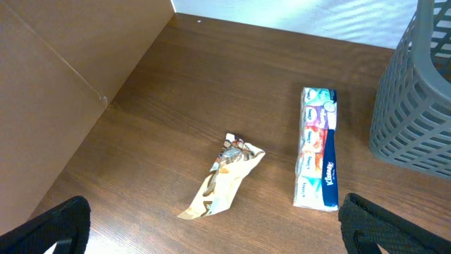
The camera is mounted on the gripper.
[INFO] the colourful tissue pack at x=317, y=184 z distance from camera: 43.1 cm
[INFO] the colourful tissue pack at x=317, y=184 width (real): 6.8 cm
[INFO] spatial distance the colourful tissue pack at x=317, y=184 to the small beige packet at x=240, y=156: 15.8 cm
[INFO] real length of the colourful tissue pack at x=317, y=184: 26.2 cm
